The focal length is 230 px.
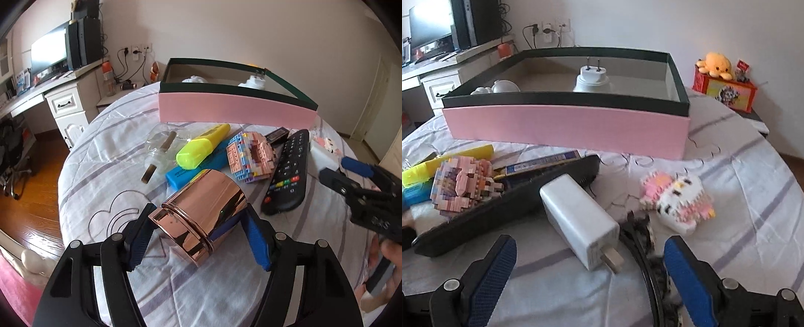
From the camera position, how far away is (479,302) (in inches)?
2.36

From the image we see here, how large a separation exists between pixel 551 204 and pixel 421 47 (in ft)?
6.545

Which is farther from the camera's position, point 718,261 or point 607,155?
point 607,155

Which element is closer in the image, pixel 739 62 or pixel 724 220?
pixel 724 220

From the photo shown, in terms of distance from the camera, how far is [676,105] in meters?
0.182

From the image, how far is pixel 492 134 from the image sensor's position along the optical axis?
0.767 ft

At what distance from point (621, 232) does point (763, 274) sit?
0.354 ft

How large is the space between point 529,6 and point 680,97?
129.2cm

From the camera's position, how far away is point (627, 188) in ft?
0.591

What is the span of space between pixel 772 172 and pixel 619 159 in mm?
169

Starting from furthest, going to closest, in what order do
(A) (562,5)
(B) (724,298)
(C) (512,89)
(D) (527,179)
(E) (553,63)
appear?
(A) (562,5) → (E) (553,63) → (C) (512,89) → (D) (527,179) → (B) (724,298)

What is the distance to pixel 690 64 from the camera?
1.145m

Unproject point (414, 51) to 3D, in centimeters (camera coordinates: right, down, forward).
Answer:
(-151.0, -96.2, 121.3)

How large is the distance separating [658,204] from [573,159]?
0.259ft

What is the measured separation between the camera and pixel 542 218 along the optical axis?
0.158 metres

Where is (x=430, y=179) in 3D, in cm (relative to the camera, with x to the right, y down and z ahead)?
(-16.0, 1.2, 16.7)

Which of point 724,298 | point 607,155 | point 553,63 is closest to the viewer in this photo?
point 724,298

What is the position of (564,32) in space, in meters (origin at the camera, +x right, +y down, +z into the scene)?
(-0.204, -0.758, 1.142)

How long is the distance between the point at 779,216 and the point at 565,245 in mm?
180

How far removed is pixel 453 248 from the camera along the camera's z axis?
5.02 inches

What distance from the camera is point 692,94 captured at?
0.338 meters

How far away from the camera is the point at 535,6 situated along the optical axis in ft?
3.446

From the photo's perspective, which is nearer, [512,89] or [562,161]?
[562,161]
